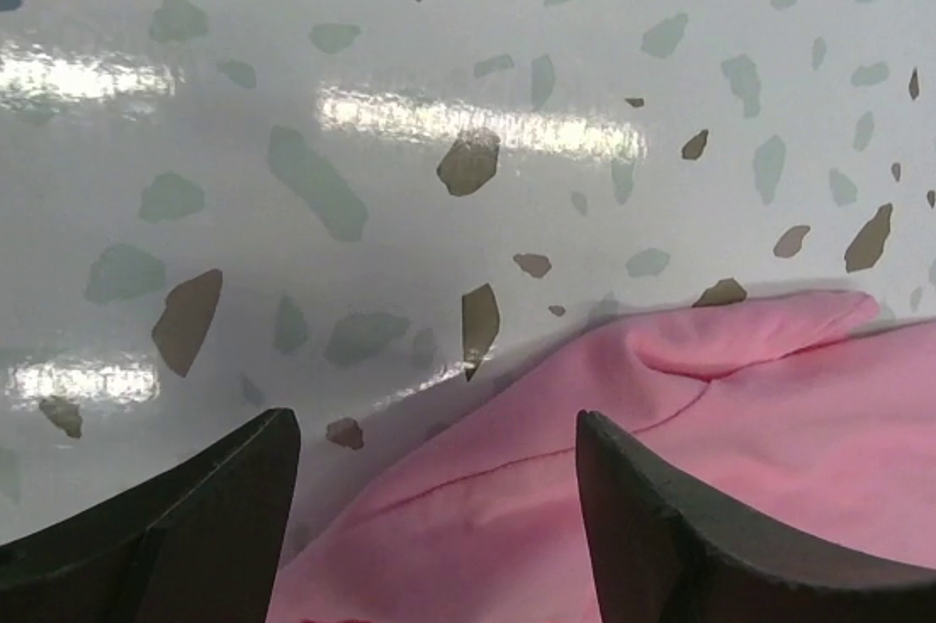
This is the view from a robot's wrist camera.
the pink cloth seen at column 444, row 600 distance from fingertips (millimetres) = 50
